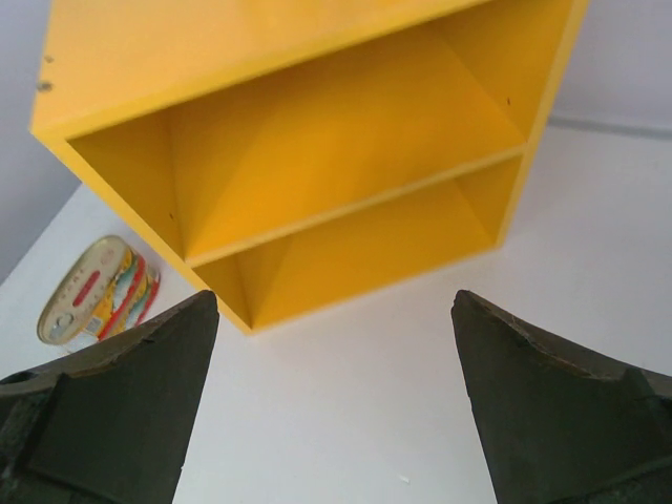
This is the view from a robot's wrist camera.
[INFO] the small can side-to-side offset (inches; positive means right): -11
[INFO] the small can distance along gripper axis (inches): 7
